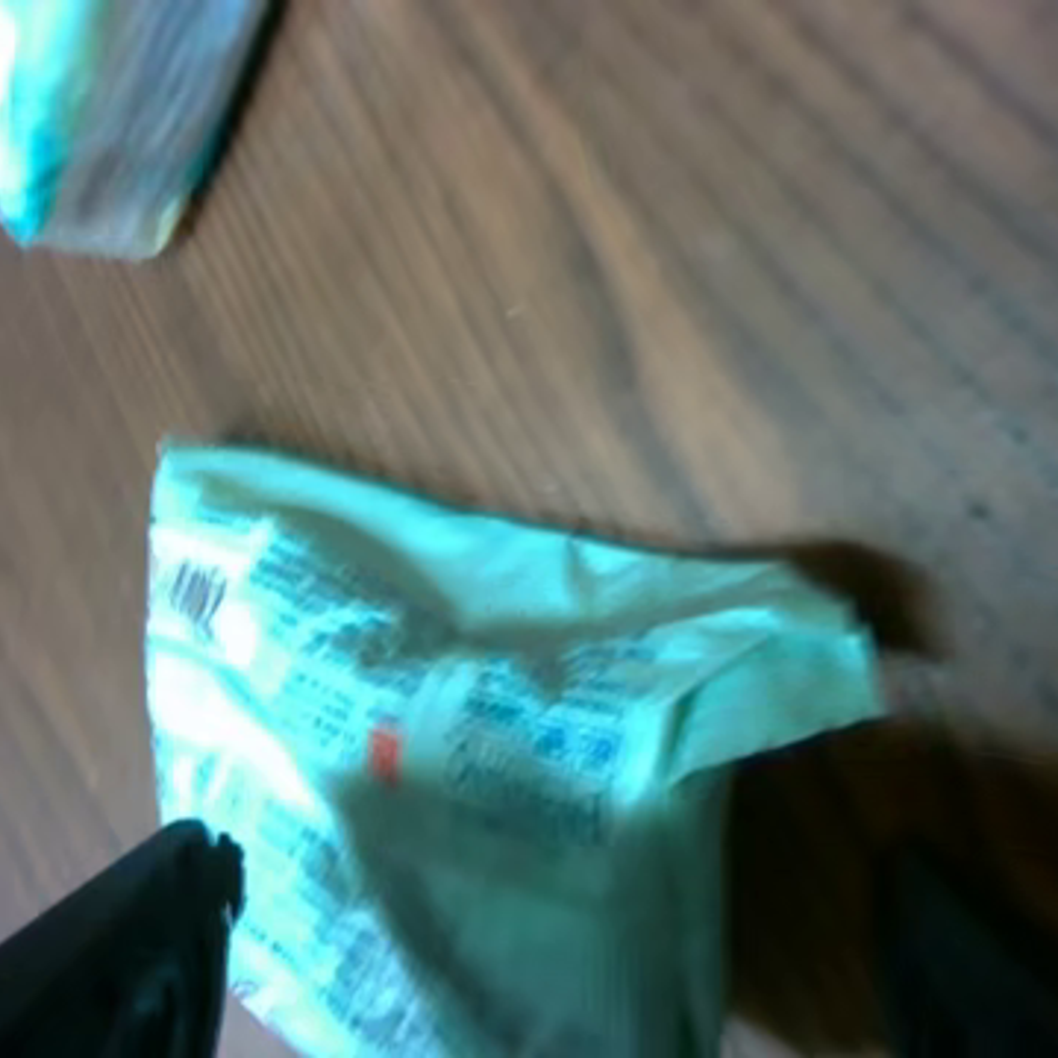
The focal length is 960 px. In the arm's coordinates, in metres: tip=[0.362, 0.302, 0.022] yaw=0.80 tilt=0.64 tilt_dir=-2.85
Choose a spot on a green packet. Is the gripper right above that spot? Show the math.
Green packet: pixel (465, 692)
Spot straight below the gripper: (568, 874)
Error right in the image ≈ -0.014 m
Error up in the image ≈ 0.016 m
Image right, in the arm's axes = (cos(yaw), sin(yaw)) = (cos(0.80), sin(0.80)) = (0.697, 0.717)
Image up, in the arm's axes = (-sin(yaw), cos(yaw)) = (-0.717, 0.697)
Move = error right × image right + error up × image up = -0.014 × (0.697, 0.717) + 0.016 × (-0.717, 0.697) = (-0.021, 0.001) m
Goal = tip + move = (0.362, 0.302) + (-0.021, 0.001) = (0.341, 0.303) m
Length of the move = √((-0.021)² + 0.001²) = 0.021 m
Lined up (within 0.02 m)? 0.021 ≥ 0.02, so no
